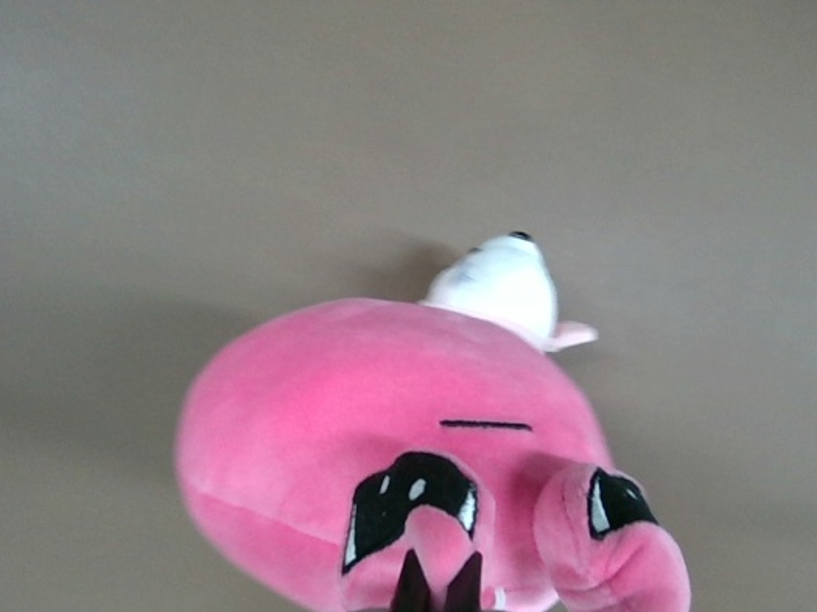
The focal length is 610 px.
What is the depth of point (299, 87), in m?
0.54
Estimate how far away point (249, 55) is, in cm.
52.5
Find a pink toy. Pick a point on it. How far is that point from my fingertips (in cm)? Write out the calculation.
Where the fingertips would meet: pixel (441, 608), depth ~ 16.4 cm
Pink toy: pixel (358, 432), depth ~ 20.0 cm
Ahead = object depth - fingertip depth = 20.0 - 16.4 = 3.6 cm
Right of the fingertips ~ -3.0 cm
Down from the fingertips ~ -4.5 cm
Straight-line distance = sqrt(ahead**2 + right**2 + down**2) = sqrt(3.6**2 + (-3.0)**2 + (-4.5)**2) = 6.5 cm
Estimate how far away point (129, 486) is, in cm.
56.5
